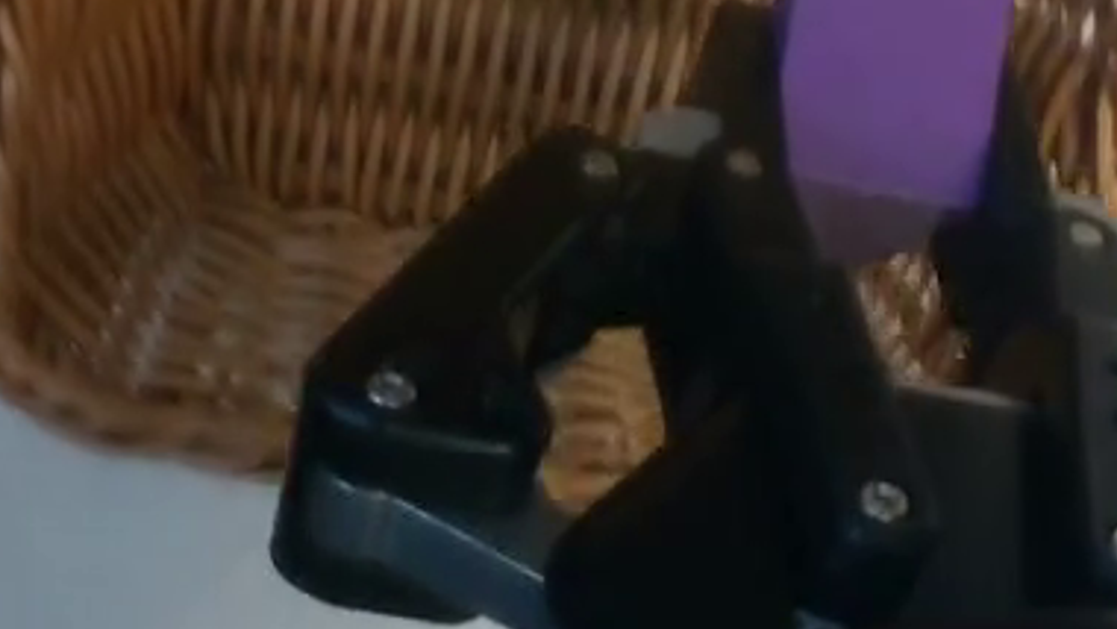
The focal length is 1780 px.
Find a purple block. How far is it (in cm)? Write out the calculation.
Position in the image: (900, 66)
Edge pixels: (779, 53), (998, 97)
Span in pixels = √((998 − 779)² + (97 − 53)²) = 223 px
True span ≈ 2.7 cm
Depth = focal length × true span ÷ span in pixels = 1780 × 2.7 ÷ 223 = 21.6 cm
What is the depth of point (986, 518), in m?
0.146
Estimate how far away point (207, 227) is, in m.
0.339
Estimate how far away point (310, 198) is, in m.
0.345
